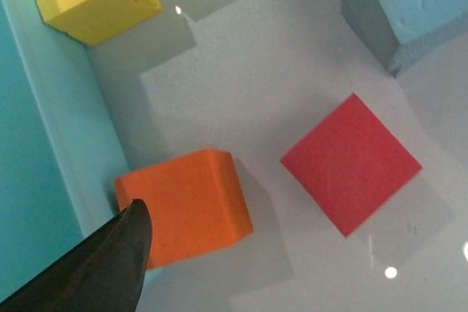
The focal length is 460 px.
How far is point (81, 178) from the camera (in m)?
0.249
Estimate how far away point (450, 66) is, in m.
0.328
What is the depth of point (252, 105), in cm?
33.9
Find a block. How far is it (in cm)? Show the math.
Pixel: (350, 163)
Edge pixels: (316, 127), (384, 203)
Size in the image = √((384 - 316)² + (203 - 127)²) = 102 px
Physical size ≈ 5.7 cm
Depth = focal length × physical size / size in the image = 460 × 5.7 / 102 = 25.7 cm
